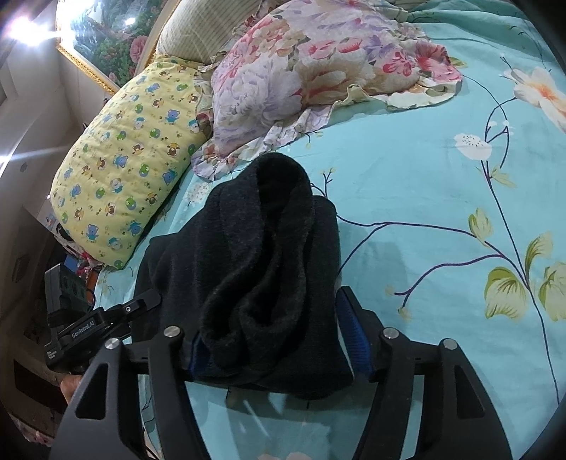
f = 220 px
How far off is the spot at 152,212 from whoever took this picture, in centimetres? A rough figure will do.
~42 centimetres

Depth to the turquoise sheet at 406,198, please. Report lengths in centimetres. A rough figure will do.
~14 centimetres

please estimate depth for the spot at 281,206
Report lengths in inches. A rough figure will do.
~4 inches

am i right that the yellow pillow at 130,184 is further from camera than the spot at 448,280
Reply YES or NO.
YES

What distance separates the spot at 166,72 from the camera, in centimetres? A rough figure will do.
~38 centimetres

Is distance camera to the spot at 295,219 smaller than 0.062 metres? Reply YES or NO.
NO

